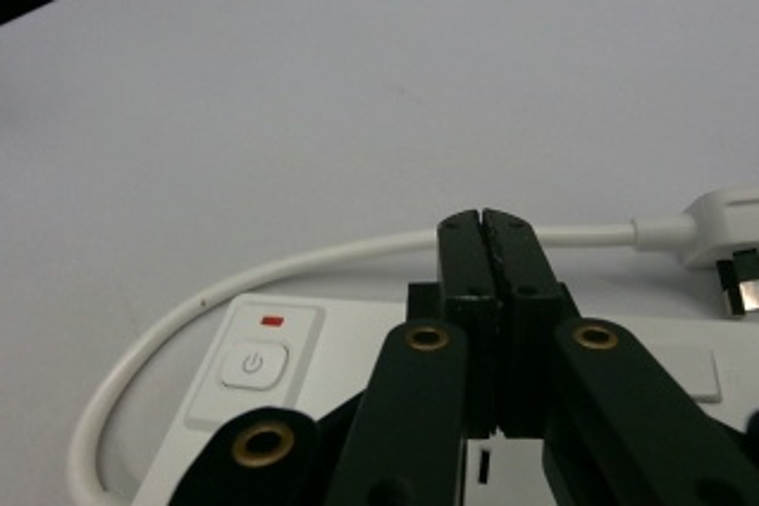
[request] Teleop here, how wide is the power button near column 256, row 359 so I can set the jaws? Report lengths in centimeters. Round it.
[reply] 1 cm, roughly.
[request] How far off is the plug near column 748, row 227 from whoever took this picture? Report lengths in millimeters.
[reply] 141 mm, roughly.
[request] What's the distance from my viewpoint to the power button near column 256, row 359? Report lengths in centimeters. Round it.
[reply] 14 cm, roughly.
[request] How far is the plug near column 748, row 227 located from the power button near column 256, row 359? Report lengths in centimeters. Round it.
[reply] Estimated: 14 cm.
